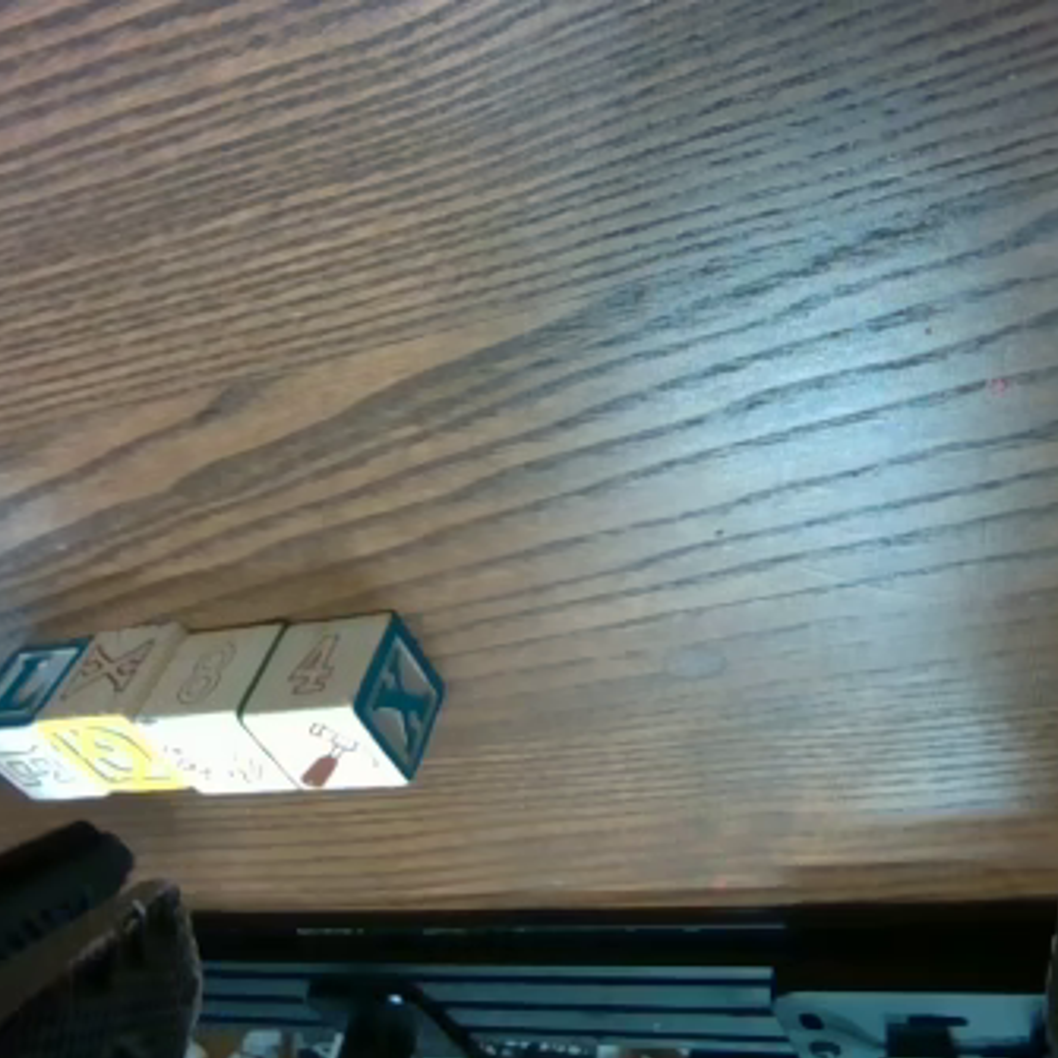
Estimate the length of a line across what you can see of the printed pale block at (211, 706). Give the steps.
Actual size ≈ 4.0 cm
Edge pixels: (203, 632), (222, 792)
Size in the image = √((222 - 203)² + (792 - 632)²) = 161 px
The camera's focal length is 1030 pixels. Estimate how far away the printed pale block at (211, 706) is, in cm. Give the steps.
Distance = focal length · actual size / size in the image = 1030 · 4.0 / 161 = 25.6 cm
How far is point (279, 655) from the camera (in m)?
0.24
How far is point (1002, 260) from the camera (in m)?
0.16
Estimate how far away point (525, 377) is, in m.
0.19
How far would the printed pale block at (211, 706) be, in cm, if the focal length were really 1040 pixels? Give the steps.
Distance = focal length · actual size / size in the image = 1040 · 4.0 / 161 = 25.8 cm
